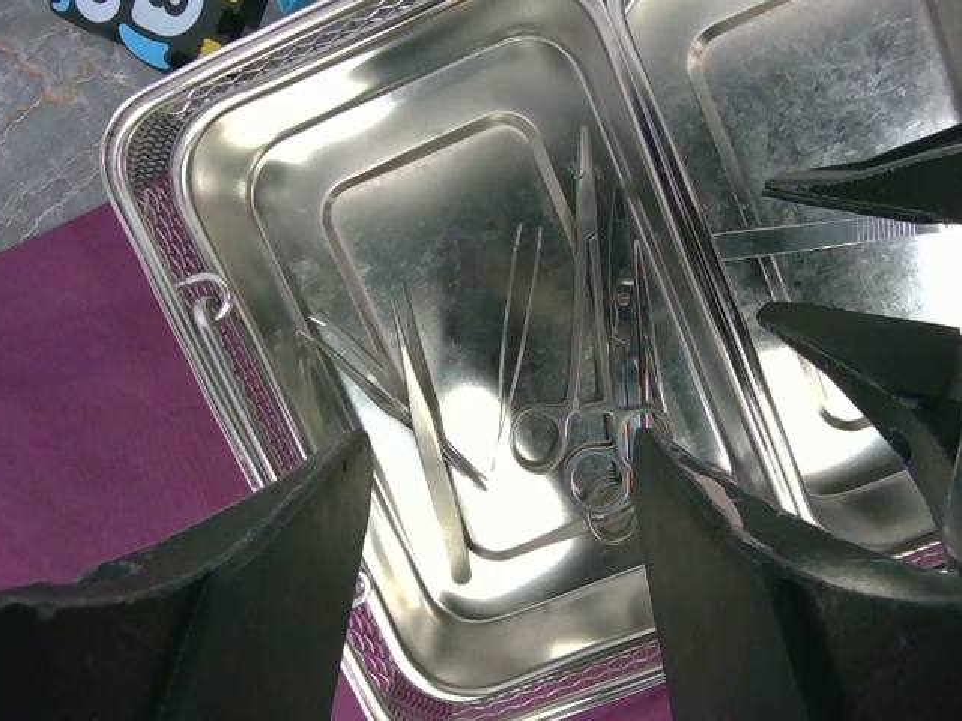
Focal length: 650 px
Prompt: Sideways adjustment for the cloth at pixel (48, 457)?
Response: 0.205 m left.

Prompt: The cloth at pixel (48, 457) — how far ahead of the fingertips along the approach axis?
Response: 0.072 m.

